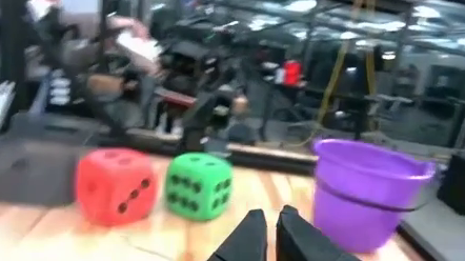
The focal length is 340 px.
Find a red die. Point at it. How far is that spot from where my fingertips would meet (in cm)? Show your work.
Where the fingertips would meet: pixel (275, 227), depth ≈ 10.9 cm
Red die: pixel (116, 182), depth ≈ 42.7 cm
Forward = object depth - fingertip depth = 42.7 - 10.9 = 31.8 cm
Right of the fingertips ≈ -16.9 cm
Down from the fingertips ≈ -0.2 cm
Straight-line distance = √(forward² + right² + down²) = √(31.8² + (-16.9)² + (-0.2)²) = 36.0 cm
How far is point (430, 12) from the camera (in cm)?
442.8
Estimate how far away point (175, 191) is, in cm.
49.9
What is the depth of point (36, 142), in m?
0.60
